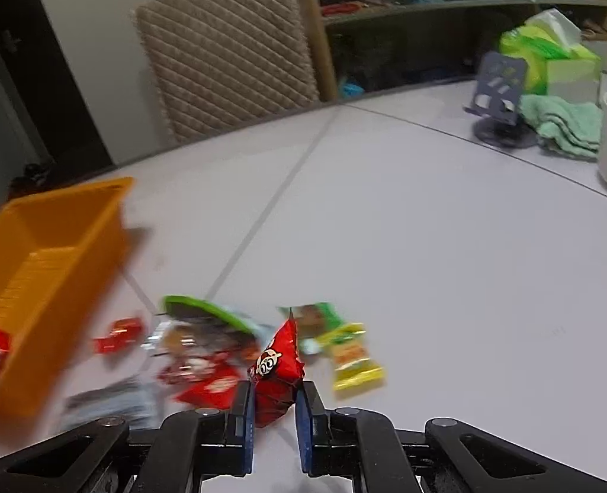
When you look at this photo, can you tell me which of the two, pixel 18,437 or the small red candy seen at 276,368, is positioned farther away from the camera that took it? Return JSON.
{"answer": "pixel 18,437"}

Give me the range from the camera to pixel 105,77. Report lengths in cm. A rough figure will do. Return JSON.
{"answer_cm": 128}

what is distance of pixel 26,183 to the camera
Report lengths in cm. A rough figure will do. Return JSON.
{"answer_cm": 255}

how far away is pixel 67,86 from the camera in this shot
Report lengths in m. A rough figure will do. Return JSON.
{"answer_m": 2.60}

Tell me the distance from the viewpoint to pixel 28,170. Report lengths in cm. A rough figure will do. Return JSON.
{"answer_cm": 266}

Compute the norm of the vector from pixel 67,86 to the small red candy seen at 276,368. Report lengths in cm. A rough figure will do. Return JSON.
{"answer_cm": 316}

